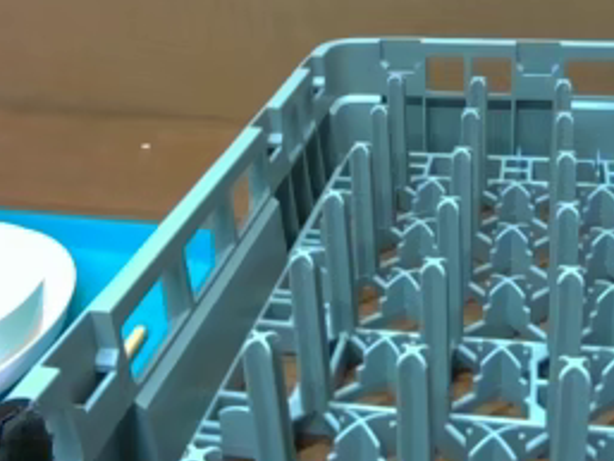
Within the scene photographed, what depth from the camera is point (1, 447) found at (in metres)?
0.092

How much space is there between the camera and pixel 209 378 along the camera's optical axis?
348 millimetres

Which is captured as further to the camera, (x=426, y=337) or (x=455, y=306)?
(x=455, y=306)

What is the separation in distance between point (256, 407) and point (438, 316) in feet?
0.260

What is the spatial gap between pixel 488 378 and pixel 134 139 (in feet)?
1.398

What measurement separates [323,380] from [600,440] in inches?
4.58

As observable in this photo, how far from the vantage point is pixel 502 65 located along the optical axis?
0.512m

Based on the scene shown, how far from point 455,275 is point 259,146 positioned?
0.119 meters

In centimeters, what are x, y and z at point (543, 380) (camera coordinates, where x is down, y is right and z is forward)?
(6.6, 10.5, 33.8)

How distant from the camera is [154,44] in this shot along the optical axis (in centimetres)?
67.8

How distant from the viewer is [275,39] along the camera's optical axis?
635mm

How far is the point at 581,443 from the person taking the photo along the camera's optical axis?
0.255 m

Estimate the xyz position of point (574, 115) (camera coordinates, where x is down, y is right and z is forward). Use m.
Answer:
(-0.078, 0.182, 0.504)

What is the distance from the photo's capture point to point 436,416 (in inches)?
12.69

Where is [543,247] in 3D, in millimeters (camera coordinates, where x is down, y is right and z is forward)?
(10, 137, 438)

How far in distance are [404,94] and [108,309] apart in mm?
308

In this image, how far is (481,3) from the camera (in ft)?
1.844

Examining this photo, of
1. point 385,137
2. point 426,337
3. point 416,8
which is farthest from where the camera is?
point 416,8

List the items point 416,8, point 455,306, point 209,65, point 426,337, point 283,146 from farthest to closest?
1. point 209,65
2. point 416,8
3. point 283,146
4. point 455,306
5. point 426,337

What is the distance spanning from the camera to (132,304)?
0.949 ft

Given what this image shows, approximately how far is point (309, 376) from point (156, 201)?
0.269m

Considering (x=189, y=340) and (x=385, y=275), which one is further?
(x=385, y=275)

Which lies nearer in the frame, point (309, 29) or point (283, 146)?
point (283, 146)
